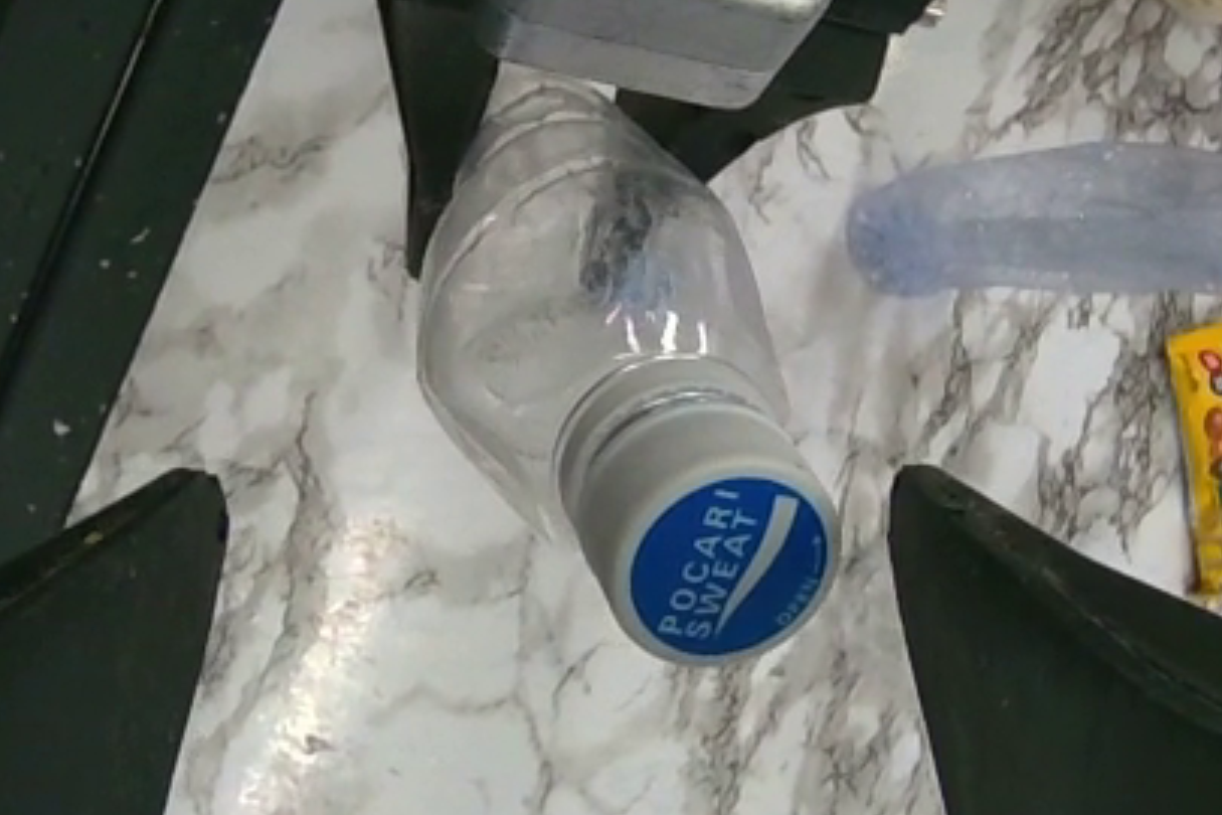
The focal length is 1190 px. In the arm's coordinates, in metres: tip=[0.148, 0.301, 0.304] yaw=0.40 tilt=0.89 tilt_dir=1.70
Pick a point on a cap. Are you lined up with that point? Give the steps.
Cap: pixel (701, 514)
Where the gripper would land if it went straight down: (541, 492)
Gap right in the picture ≈ 0.013 m
Gap up in the picture ≈ 0.000 m
Picture right, in the arm's axes = (cos(yaw), sin(yaw)) = (cos(0.40), sin(0.40)) = (0.921, 0.389)
Picture up, in the arm's axes = (-sin(yaw), cos(yaw)) = (-0.389, 0.921)
Move = gap right × picture right + gap up × picture up = 0.013 × (0.921, 0.389) + 0.000 × (-0.389, 0.921) = (0.012, 0.005) m
Target = tip + move = (0.148, 0.301) + (0.012, 0.005) = (0.160, 0.306) m
Length of the move = √(0.012² + 0.005²) = 0.013 m
Lined up (within 0.02 m)? 0.013 < 0.02, so yes
